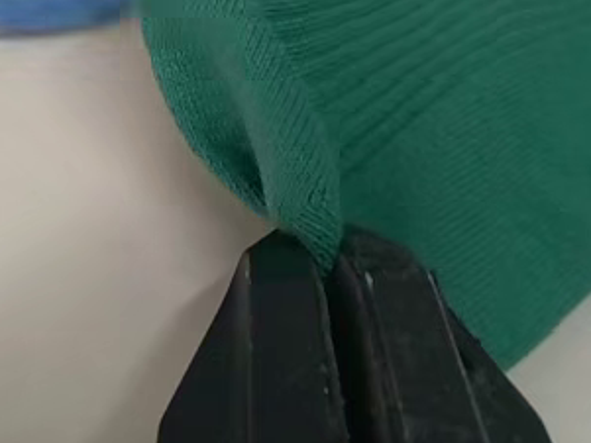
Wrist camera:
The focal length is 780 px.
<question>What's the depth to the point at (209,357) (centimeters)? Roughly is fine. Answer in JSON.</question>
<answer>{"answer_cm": 7}</answer>
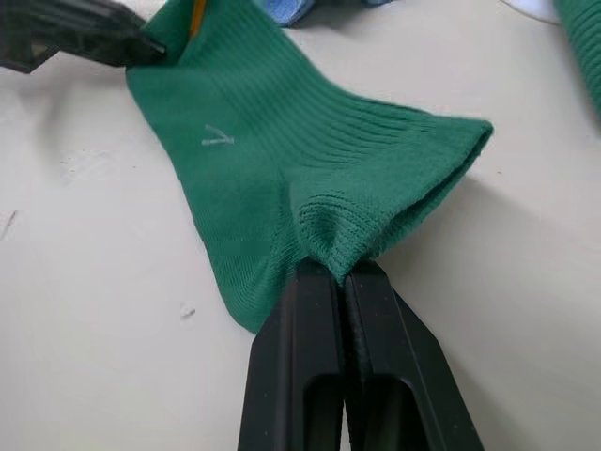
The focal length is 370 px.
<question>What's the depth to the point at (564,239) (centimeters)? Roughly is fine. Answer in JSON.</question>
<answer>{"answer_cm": 11}</answer>
